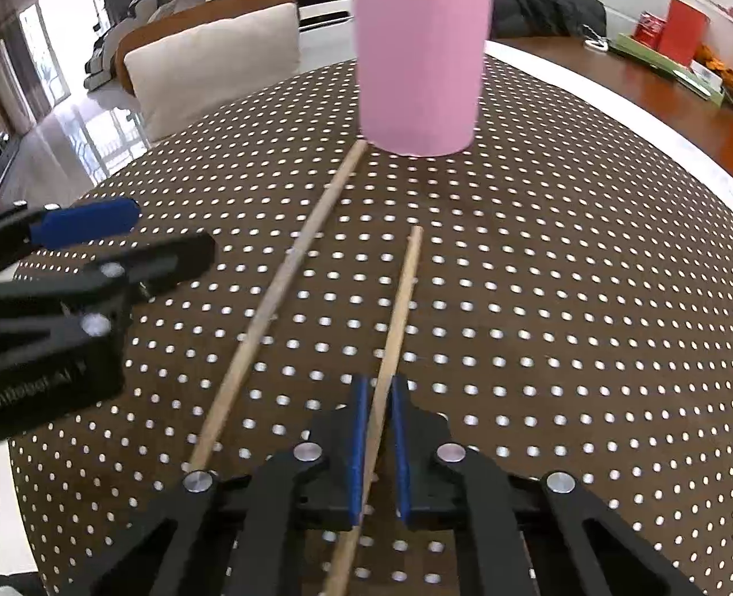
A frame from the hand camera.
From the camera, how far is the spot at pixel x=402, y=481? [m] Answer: I'd say 0.074 metres.
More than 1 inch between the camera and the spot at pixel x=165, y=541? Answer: Yes
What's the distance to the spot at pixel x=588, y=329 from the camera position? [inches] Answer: Somewhere near 5.5 inches.
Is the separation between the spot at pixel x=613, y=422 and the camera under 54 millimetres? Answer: No
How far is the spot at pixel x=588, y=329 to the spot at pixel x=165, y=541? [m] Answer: ~0.172 metres
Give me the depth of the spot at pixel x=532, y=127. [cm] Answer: It's about 23.5 centimetres away.
